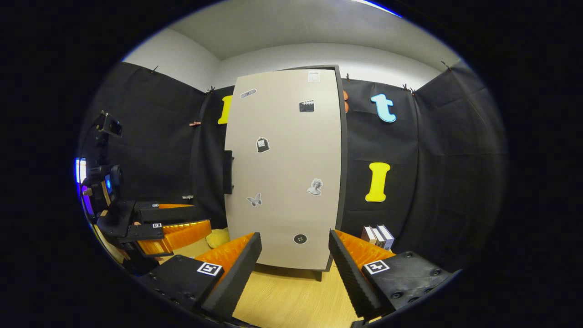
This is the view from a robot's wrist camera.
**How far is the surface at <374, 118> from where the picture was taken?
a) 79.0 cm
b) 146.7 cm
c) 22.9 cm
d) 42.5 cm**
a

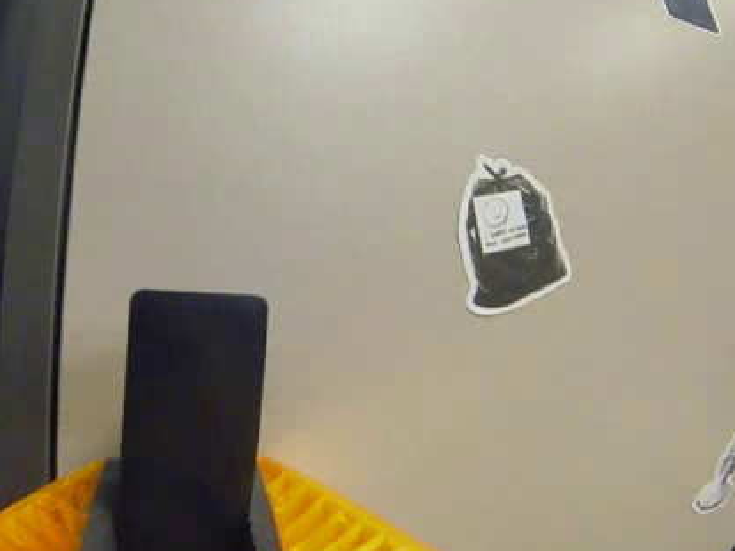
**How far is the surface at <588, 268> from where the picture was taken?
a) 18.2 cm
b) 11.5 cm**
a

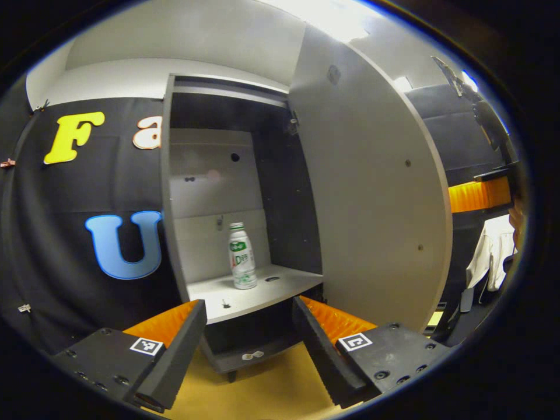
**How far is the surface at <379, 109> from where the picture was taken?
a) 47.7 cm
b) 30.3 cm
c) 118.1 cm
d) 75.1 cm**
b

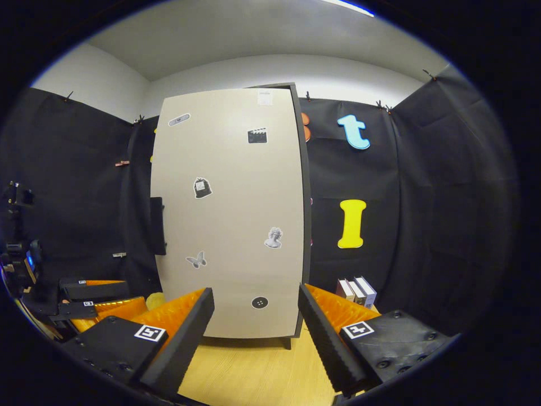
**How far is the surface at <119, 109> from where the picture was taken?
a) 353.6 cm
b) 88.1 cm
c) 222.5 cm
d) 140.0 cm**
b

